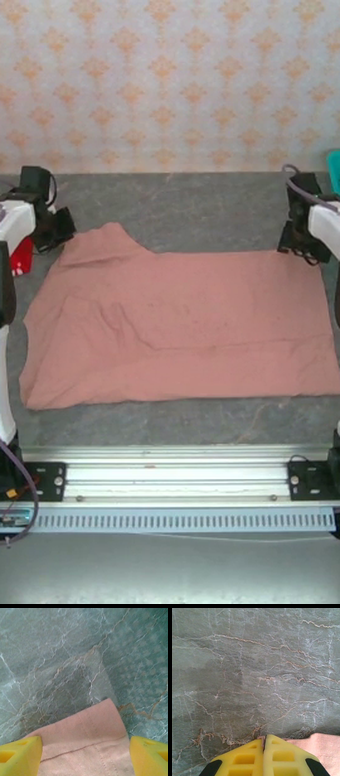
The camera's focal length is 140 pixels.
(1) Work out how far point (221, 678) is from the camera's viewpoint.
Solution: 3.4 inches
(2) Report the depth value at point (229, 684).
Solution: 3.4 inches
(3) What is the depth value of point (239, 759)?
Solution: 2.6 inches
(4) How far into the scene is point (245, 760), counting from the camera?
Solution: 2.7 inches
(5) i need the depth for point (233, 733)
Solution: 3.6 inches
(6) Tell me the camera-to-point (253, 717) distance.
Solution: 3.7 inches
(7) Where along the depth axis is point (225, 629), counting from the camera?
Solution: 3.3 inches
